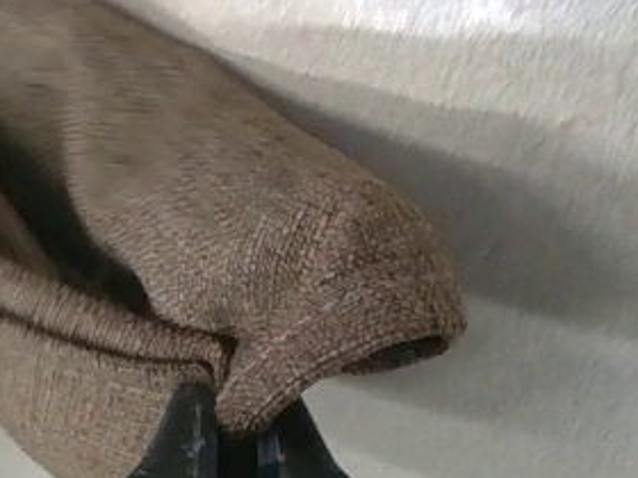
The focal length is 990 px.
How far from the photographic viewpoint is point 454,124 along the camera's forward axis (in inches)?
5.56

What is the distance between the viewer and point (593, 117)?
129 millimetres

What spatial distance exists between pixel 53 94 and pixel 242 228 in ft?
0.153

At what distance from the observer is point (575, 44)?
0.126m

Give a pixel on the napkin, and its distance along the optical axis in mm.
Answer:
[21, 194], 172 mm

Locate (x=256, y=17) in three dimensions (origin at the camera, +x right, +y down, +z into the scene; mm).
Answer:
(-10, -33, 149)

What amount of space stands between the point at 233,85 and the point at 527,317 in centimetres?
5.7

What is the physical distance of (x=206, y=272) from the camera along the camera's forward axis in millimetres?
136

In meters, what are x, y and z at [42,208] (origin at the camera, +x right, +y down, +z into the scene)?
(-0.048, -0.005, 0.169)

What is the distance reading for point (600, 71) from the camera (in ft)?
0.413

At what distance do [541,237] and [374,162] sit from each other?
0.027m

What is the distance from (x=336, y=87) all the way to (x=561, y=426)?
0.065 m

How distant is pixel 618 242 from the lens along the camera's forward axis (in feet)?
0.450

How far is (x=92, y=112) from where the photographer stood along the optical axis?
15.0 centimetres

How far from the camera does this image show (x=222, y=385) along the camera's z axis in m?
0.140
